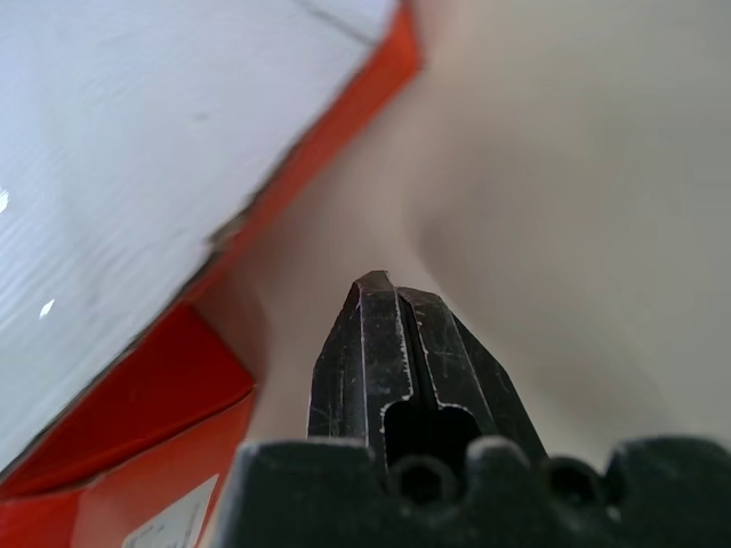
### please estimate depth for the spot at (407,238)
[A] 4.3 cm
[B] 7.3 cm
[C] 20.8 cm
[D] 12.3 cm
[D] 12.3 cm

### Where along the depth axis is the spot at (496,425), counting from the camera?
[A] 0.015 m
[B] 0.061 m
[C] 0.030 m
[B] 0.061 m

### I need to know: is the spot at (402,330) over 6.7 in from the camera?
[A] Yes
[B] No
[B] No

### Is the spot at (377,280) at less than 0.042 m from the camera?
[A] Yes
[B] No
[B] No

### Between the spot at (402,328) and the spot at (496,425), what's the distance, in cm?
2.1 cm.

